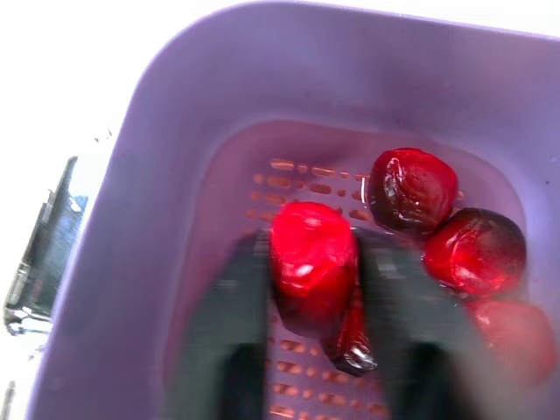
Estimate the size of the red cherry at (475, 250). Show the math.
True span ≈ 3.3 cm
Endpoints: (427, 241), (525, 261)
Span in pixels = √((525 - 427)² + (261 - 241)²) = 100 px
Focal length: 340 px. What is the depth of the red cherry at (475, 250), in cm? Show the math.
Depth = focal length · true span / span in pixels = 340 · 3.3 / 100 = 11.2 cm
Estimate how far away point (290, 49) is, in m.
0.10
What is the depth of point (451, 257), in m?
0.11
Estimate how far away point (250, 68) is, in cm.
10.7
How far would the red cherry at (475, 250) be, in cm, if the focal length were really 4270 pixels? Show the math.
Depth = focal length · true span / span in pixels = 4270 · 3.3 / 100 = 140.9 cm
